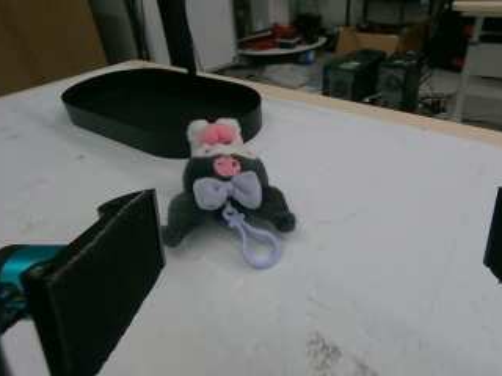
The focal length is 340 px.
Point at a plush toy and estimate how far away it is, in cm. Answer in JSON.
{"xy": [228, 191], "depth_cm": 23.5}
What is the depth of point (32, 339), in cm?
19.4
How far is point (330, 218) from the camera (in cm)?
26.8
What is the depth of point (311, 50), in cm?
285.3
